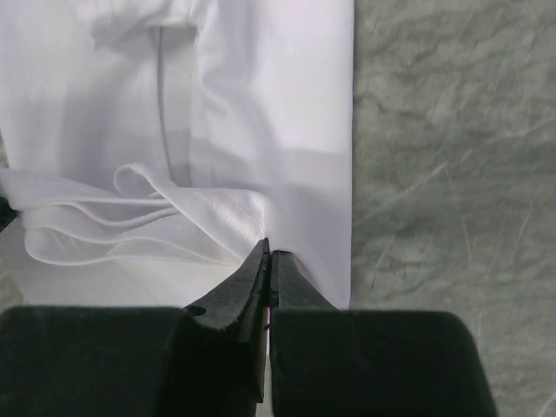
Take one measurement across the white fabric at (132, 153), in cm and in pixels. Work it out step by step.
Real span ~ 21.7 cm
Edge pixels: (7, 153), (350, 153)
Apparent span = 350 - 7 = 343 px
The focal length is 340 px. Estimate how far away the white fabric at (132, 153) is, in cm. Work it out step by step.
Depth = focal length * real span / apparent span = 340 * 21.7 / 343 = 21.5 cm
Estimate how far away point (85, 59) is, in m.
0.198
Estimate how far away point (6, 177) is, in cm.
17.4
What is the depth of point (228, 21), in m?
0.180
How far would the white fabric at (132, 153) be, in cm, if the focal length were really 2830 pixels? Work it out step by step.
Depth = focal length * real span / apparent span = 2830 * 21.7 / 343 = 179.0 cm
